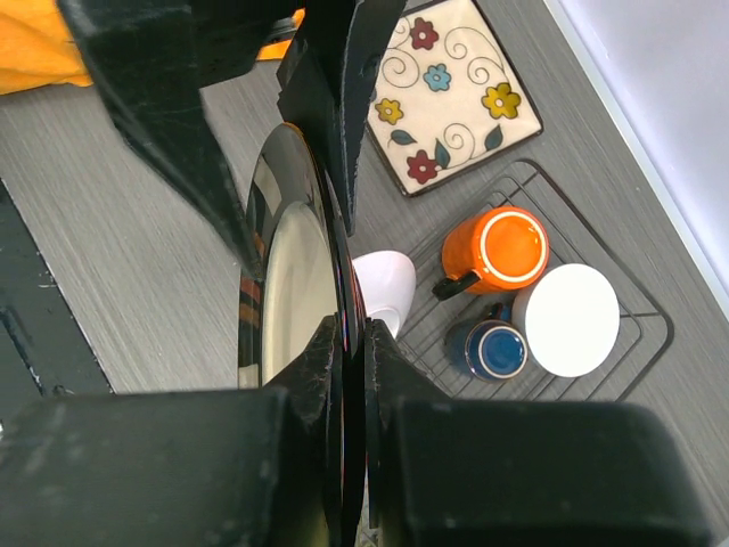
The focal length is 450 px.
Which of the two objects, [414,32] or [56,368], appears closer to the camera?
[56,368]

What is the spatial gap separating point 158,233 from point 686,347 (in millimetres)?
669

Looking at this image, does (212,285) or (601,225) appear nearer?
(212,285)

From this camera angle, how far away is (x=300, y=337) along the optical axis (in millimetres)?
222

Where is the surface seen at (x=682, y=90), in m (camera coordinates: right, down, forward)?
(0.384, -0.221, 0.536)

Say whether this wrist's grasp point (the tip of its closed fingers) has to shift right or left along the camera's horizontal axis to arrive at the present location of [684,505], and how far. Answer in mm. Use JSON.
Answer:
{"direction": "right", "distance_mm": 24}

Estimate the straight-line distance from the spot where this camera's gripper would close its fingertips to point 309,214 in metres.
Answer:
0.06

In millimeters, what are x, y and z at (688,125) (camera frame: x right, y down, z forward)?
(402, -184, 551)

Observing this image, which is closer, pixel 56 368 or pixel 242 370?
pixel 242 370

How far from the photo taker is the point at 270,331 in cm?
27.1

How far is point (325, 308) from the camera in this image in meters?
0.18

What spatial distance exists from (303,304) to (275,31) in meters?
0.12

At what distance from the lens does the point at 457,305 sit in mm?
534

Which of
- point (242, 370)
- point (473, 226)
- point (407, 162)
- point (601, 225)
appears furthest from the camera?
point (601, 225)

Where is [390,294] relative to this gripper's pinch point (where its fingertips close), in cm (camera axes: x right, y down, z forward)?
(2.3, 0.1, 24.0)

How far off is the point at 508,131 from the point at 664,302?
0.998 ft

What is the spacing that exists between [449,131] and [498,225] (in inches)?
6.79

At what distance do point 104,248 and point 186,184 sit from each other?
41.6cm

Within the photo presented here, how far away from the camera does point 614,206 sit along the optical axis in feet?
1.92

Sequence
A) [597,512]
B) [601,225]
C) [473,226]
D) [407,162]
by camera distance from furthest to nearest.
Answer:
[601,225] > [407,162] > [473,226] > [597,512]

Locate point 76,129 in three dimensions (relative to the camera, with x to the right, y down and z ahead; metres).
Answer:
(-0.322, -0.160, 0.491)

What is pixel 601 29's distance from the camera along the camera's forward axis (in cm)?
58.9

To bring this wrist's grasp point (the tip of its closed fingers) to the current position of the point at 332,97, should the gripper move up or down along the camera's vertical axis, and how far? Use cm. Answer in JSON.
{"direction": "up", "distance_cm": 7.7}

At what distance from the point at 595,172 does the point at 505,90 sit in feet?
0.53

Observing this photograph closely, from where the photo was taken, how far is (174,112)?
0.12 meters

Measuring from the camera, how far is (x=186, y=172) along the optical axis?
0.13 meters

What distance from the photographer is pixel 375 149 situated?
0.54 m
